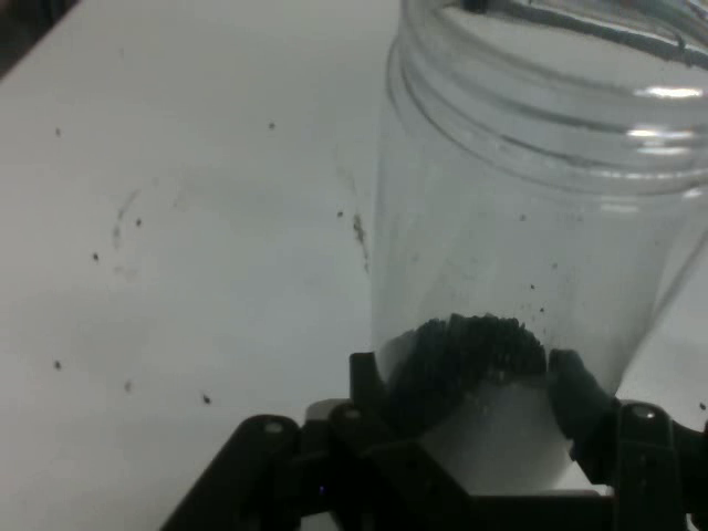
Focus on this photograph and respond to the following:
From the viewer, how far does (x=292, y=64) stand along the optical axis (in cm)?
44.1

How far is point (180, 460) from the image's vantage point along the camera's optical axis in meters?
0.253

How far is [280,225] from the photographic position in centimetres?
34.3

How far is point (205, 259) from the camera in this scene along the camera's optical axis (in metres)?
0.320

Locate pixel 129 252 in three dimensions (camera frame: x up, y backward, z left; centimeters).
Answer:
(0.6, -31.6, 10.5)

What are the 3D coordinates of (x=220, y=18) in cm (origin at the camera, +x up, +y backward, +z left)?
(17.1, -46.4, 9.2)

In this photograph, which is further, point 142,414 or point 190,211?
point 190,211

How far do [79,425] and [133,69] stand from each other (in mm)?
241

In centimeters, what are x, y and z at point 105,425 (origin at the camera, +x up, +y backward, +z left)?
(-6.1, -25.8, 9.5)

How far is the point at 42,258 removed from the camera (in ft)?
1.005

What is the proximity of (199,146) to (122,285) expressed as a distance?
0.106 meters

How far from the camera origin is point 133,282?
1.000ft

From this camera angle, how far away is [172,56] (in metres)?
0.426

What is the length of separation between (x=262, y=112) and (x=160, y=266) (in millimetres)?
133

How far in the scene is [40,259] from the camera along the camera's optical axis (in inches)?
12.03

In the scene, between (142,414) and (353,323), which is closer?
(142,414)

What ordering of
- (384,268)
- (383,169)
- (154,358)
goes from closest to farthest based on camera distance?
(154,358) → (384,268) → (383,169)

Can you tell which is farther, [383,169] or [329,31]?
[329,31]

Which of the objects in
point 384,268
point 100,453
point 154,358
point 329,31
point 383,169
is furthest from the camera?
point 329,31

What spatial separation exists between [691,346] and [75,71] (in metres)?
0.372

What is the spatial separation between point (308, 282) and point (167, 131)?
0.132 metres

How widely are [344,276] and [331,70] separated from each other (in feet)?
0.584

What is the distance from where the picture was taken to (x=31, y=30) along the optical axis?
2.524 feet
